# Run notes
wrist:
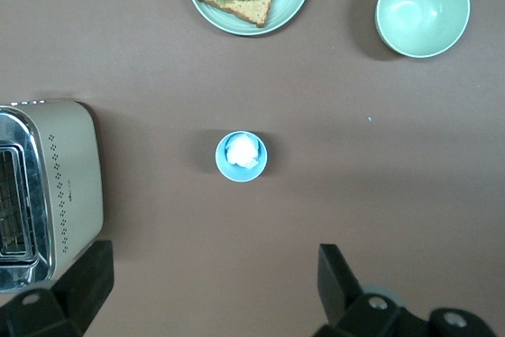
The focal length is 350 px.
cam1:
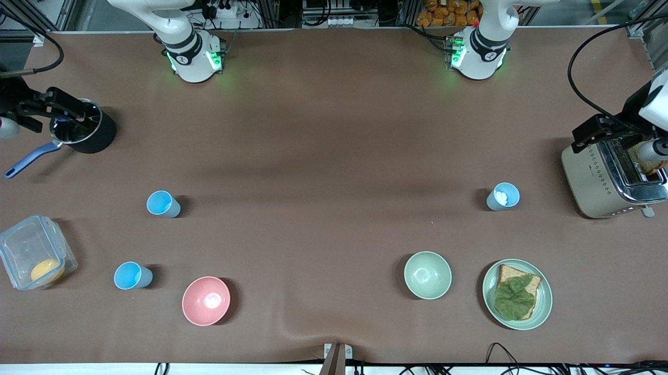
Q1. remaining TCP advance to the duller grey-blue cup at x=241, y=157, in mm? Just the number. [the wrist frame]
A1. 403

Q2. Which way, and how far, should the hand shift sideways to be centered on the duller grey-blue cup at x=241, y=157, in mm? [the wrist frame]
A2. 14 to the right

